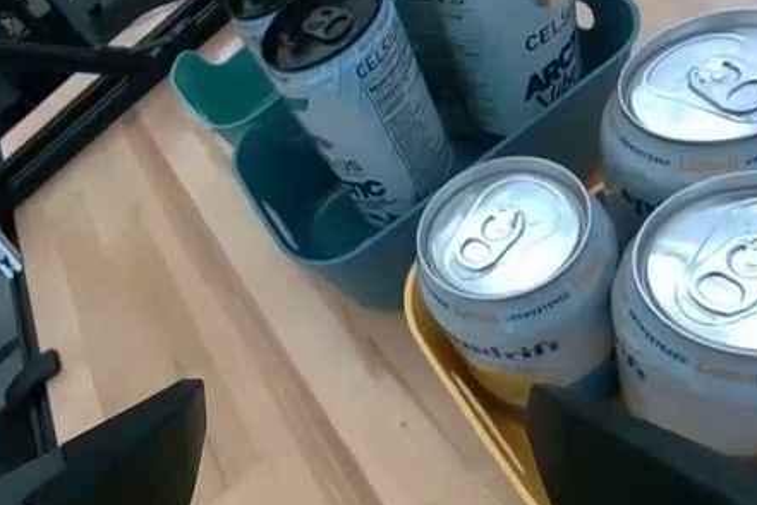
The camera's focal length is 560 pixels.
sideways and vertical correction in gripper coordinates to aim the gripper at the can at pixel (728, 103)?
right by 4.4 in, up by 2.1 in
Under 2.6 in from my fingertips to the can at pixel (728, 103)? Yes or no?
no
